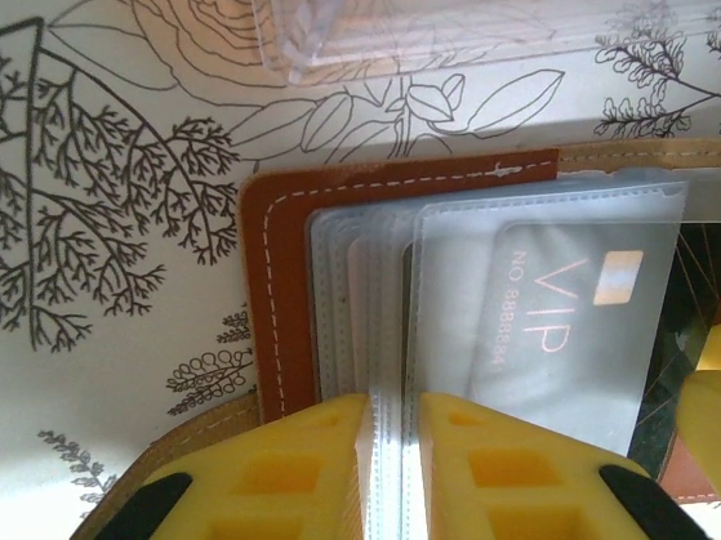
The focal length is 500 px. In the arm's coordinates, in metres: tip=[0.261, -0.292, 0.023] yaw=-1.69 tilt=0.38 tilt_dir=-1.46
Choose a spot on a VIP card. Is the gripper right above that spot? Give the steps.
VIP card: pixel (573, 322)
Spot straight below the gripper: (393, 415)
Offset right in the picture ≈ 0.034 m
Offset up in the picture ≈ 0.015 m
Picture right, in the arm's axes = (cos(yaw), sin(yaw)) = (cos(-1.69), sin(-1.69)) = (-0.119, -0.993)
Picture up, in the arm's axes = (-sin(yaw), cos(yaw)) = (0.993, -0.119)
Move = offset right * picture right + offset up * picture up = 0.034 * (-0.119, -0.993) + 0.015 * (0.993, -0.119) = (0.011, -0.036) m
Target = tip + move = (0.261, -0.292) + (0.011, -0.036) = (0.272, -0.328) m
Distance to move = sqrt(0.011^2 + (-0.036)^2) = 0.038 m
Lined up (within 0.02 m)? 0.038 >= 0.02, so no
